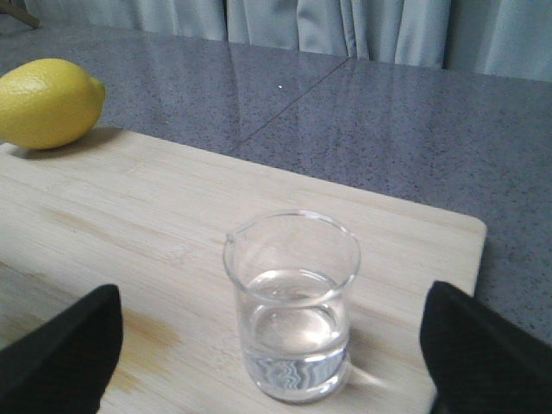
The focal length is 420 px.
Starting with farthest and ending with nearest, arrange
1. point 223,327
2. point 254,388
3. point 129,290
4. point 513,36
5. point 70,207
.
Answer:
point 513,36
point 70,207
point 129,290
point 223,327
point 254,388

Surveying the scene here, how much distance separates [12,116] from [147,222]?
0.143 meters

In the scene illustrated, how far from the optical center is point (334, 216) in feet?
0.850

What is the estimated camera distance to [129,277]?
22.2 centimetres

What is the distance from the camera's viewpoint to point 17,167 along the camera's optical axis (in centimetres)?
32.1

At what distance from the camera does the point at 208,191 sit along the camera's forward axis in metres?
0.287

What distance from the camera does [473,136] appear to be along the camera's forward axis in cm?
37.8

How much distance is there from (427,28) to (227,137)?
0.964ft

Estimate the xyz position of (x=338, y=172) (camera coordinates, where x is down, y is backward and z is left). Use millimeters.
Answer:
(-21, -337, -47)

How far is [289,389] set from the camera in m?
0.161

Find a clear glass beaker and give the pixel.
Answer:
(291, 306)

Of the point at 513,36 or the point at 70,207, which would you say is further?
the point at 513,36

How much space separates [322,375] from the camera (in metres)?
0.161

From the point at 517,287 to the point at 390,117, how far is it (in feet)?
0.746

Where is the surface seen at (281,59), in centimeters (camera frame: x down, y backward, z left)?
(-19.1, -58.4, -0.3)

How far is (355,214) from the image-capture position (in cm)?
26.1

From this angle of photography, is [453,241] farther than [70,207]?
No

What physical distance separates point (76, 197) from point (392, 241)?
0.209 metres
